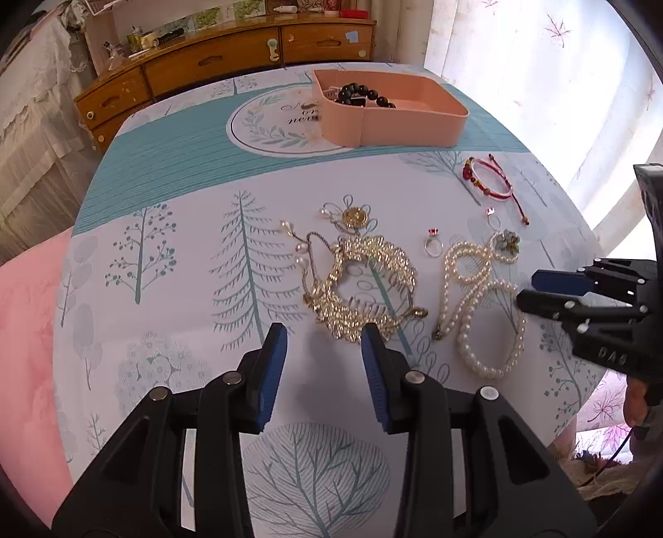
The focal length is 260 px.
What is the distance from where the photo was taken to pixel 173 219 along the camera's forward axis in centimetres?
20.0

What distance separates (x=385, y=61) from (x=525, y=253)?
954 mm

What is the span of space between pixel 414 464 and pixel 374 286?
13.1 cm

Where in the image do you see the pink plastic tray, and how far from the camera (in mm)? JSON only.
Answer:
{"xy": [415, 124], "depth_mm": 226}

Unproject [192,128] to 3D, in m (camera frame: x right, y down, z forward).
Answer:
(-0.180, -0.179, 0.280)

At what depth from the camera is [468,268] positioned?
0.176 meters

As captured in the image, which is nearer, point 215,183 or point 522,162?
point 215,183

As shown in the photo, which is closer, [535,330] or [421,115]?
[535,330]

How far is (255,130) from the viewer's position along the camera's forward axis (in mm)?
265

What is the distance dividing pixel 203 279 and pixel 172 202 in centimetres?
10.1

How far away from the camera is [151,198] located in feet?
0.704

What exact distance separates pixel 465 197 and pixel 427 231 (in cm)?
6.9

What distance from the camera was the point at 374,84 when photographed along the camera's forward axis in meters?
0.288

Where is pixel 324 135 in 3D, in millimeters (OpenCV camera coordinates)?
(-1, -134, 253)

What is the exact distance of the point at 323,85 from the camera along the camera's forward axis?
0.286 meters

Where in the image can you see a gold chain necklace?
(365, 286)

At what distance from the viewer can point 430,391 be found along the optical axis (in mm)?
68

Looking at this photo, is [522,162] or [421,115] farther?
[522,162]

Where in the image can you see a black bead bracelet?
[365,93]

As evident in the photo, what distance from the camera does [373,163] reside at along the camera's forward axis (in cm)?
23.3
